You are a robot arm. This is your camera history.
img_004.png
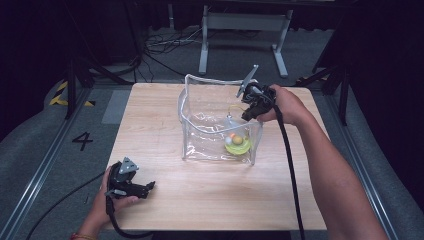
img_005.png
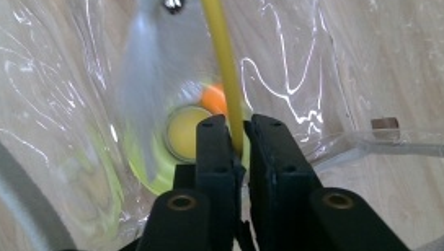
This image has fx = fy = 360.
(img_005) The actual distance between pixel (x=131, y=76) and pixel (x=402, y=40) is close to 0.231 m.
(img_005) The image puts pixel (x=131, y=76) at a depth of 0.270 m.
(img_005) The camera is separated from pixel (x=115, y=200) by 0.269 m.
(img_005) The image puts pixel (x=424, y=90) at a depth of 0.312 m.
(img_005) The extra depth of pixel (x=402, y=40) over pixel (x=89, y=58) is 0.042 m.
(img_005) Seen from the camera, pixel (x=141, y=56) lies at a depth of 0.270 m.
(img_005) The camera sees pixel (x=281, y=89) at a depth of 0.290 m.
